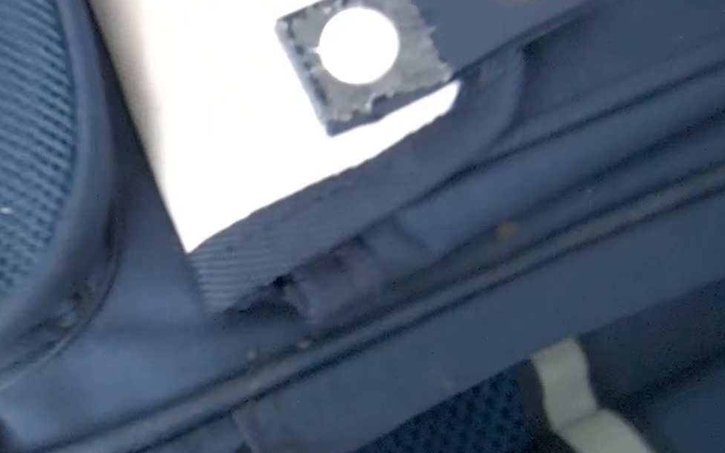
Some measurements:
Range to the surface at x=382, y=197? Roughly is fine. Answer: 8 cm
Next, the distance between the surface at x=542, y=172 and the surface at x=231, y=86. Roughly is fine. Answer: 5 cm
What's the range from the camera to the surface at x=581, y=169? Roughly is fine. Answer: 9 cm
